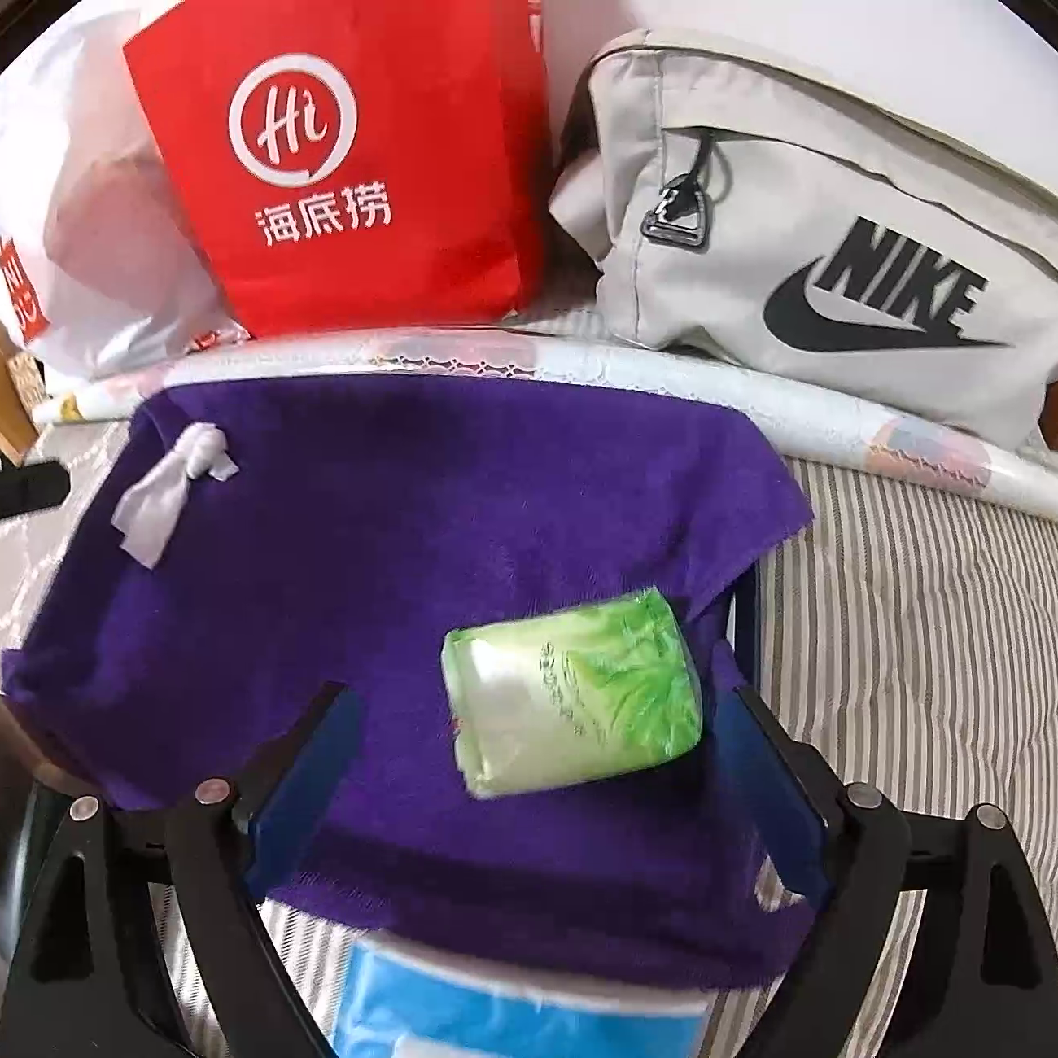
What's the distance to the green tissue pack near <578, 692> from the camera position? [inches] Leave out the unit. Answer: 5.8
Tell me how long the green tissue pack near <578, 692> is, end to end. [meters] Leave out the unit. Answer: 0.078
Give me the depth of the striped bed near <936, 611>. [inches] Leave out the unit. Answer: 7.1
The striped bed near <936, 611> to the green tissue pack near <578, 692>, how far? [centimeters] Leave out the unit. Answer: 18.0
